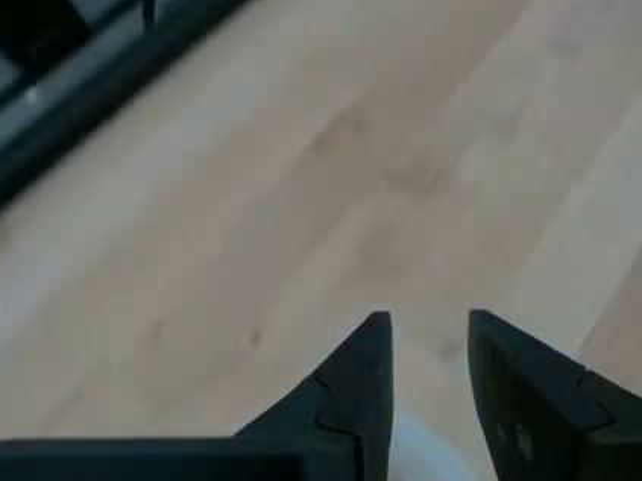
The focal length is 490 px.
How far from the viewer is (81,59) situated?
5.087 ft

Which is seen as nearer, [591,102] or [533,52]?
[591,102]

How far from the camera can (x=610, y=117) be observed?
0.28 metres

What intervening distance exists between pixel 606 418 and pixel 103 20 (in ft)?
6.08

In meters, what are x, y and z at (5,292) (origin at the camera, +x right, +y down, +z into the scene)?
(-0.169, 0.028, 0.286)

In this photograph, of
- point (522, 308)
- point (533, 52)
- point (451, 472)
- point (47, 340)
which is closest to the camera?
point (451, 472)

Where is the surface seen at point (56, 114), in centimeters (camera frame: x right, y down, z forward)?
(-15.6, -7.5, 31.2)

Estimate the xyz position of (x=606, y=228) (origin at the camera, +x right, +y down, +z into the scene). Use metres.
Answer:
(0.158, -0.007, 0.254)

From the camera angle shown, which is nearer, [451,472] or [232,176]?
[451,472]

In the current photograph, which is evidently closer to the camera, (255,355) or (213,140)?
(255,355)

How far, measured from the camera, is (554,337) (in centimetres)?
23.6

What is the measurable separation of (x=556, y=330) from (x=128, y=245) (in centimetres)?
23.5

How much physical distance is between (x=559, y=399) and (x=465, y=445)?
18.1 centimetres

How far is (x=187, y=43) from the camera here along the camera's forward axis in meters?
0.34

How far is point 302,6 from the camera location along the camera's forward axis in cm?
34.6

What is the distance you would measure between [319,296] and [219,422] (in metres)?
0.08

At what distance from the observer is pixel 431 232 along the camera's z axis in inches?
10.52

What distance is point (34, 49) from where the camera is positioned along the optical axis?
150.6cm

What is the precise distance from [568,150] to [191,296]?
230 mm

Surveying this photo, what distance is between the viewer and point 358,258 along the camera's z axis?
10.52 inches

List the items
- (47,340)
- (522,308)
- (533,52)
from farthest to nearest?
(533,52) > (47,340) > (522,308)

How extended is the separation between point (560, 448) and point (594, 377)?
0.56 inches

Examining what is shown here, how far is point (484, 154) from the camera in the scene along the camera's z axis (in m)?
0.28
